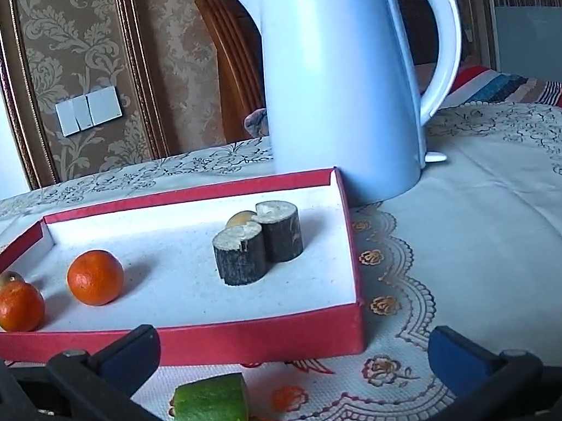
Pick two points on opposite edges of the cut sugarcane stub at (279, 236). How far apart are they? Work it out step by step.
Real span: about 4.7 cm
Edges: (274, 200), (283, 261)
Apparent span = sqrt((283 - 274)^2 + (261 - 200)^2) = 62 px
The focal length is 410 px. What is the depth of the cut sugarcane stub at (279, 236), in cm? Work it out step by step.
Depth = focal length * real span / apparent span = 410 * 4.7 / 62 = 31.1 cm
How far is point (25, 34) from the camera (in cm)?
78.9
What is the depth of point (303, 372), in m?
0.201
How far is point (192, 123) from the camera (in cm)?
125.6
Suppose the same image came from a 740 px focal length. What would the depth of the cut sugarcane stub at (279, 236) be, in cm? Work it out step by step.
Depth = focal length * real span / apparent span = 740 * 4.7 / 62 = 56.1 cm
